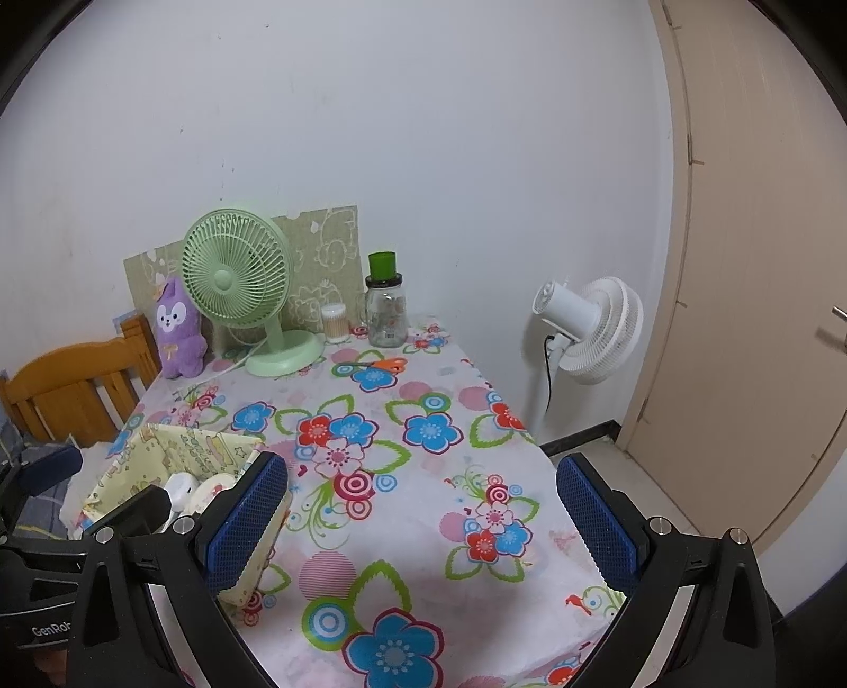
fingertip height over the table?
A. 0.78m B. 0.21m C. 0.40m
B.
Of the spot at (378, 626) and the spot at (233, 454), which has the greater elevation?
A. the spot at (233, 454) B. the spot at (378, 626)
A.
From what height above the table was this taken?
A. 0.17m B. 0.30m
B.
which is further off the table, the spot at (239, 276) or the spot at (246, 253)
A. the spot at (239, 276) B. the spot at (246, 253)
B.
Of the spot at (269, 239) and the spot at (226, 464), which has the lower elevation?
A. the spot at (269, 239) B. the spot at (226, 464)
B.
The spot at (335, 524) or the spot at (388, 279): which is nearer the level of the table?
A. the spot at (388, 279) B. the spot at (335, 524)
B.
